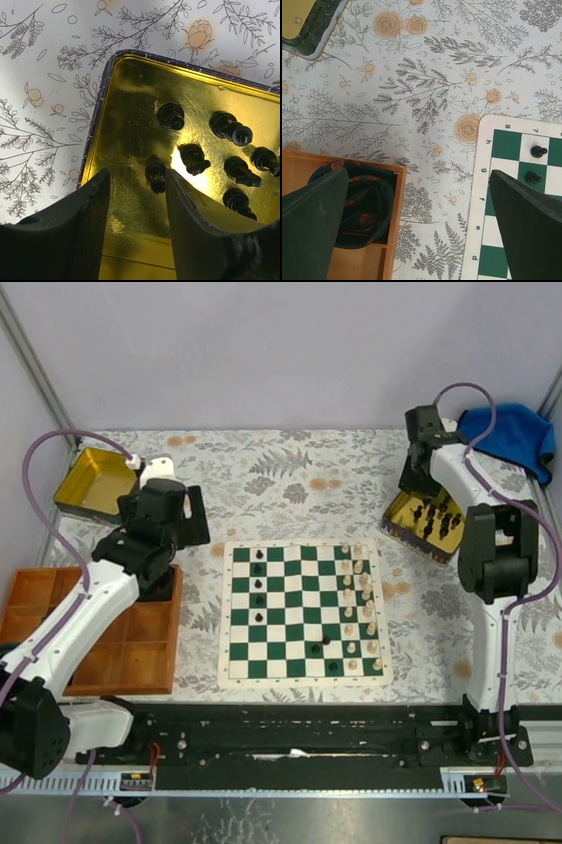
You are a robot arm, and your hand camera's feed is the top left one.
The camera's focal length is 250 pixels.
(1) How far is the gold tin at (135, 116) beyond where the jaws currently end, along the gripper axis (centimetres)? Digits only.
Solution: 5.5
